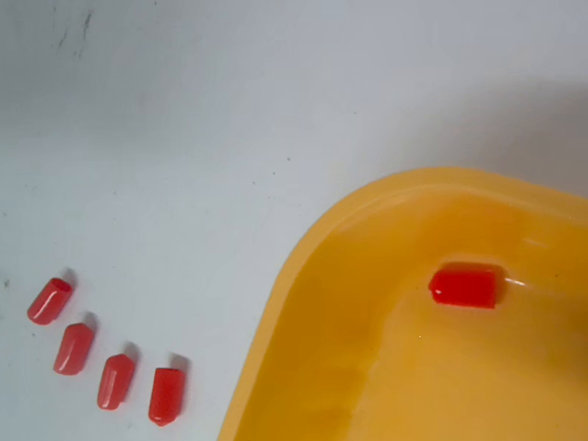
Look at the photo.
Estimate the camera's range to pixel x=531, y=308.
16.0 cm
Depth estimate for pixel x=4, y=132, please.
32.4 cm
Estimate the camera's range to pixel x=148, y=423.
23.7 cm
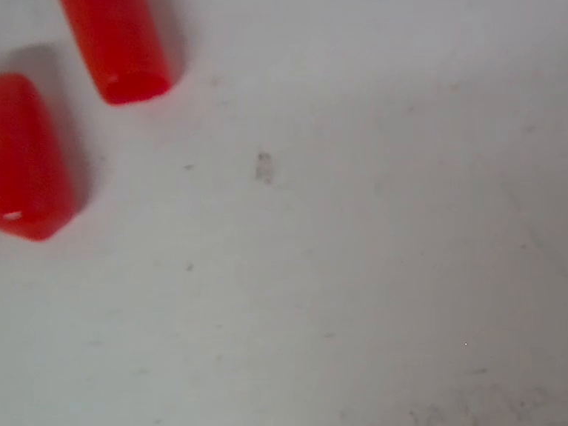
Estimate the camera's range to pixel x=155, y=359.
9.8 cm
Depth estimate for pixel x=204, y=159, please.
9.4 cm
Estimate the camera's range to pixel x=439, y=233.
8.2 cm
